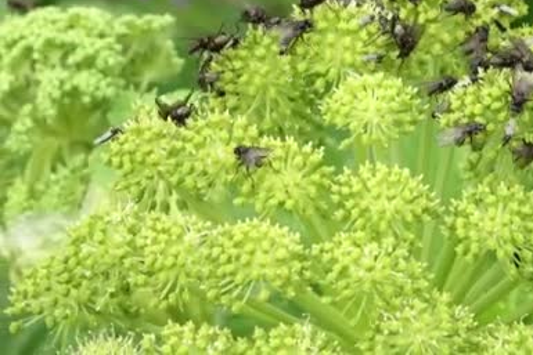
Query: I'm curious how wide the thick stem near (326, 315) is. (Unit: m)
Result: I'd estimate 0.003 m.
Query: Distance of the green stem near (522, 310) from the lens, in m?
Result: Roughly 0.365 m from the viewpoint.
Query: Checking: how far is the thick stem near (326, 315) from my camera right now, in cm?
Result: It's about 36.0 cm away.
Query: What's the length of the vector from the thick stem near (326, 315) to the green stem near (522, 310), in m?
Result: My estimate is 0.031 m.
